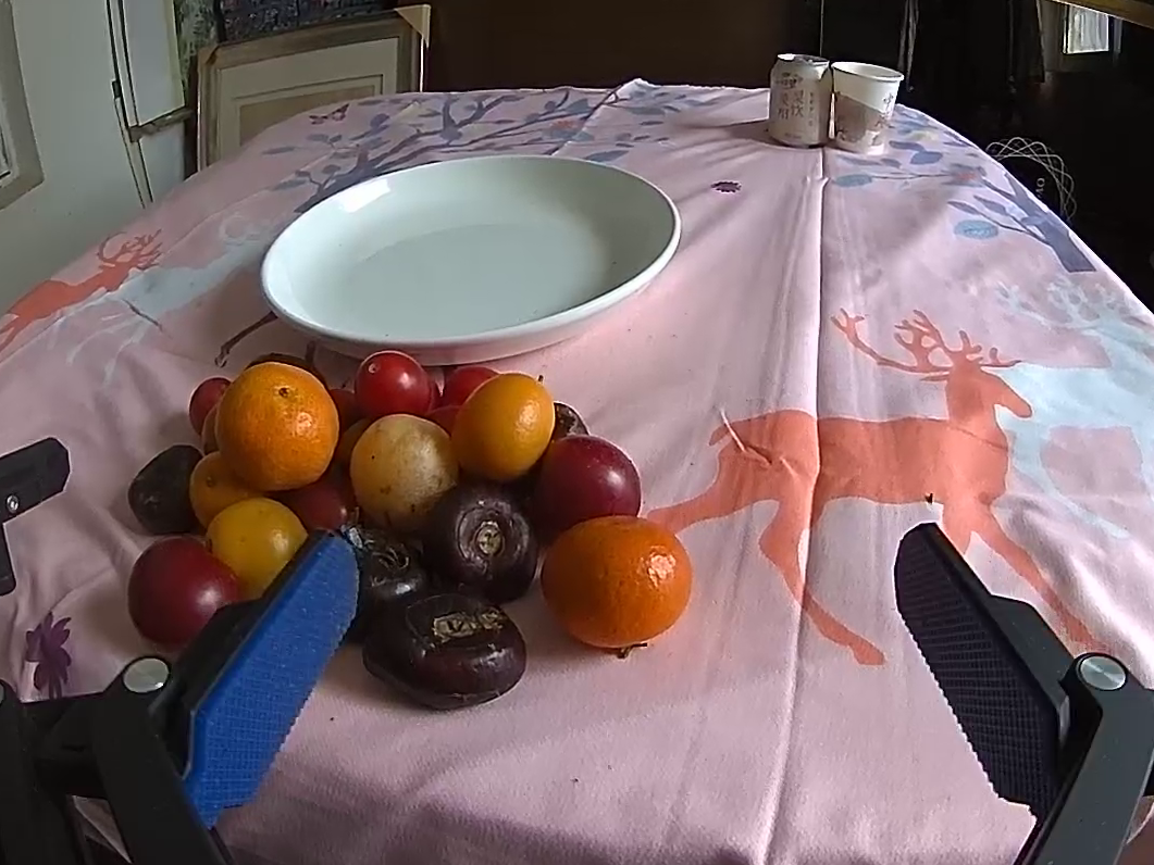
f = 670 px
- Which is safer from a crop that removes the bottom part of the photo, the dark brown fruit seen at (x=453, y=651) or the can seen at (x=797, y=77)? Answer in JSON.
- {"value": "the can"}
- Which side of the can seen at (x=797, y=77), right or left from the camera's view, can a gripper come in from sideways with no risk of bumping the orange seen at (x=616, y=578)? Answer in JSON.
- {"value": "right"}
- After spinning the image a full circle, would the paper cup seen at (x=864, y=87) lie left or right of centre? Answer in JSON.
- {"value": "right"}
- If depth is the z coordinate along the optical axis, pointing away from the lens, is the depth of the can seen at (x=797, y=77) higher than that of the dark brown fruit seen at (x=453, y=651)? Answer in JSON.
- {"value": "yes"}
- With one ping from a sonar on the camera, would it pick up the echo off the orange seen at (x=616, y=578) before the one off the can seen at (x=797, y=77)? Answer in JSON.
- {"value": "yes"}
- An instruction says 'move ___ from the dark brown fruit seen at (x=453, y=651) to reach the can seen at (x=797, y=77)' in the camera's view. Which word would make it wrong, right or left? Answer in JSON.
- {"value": "left"}
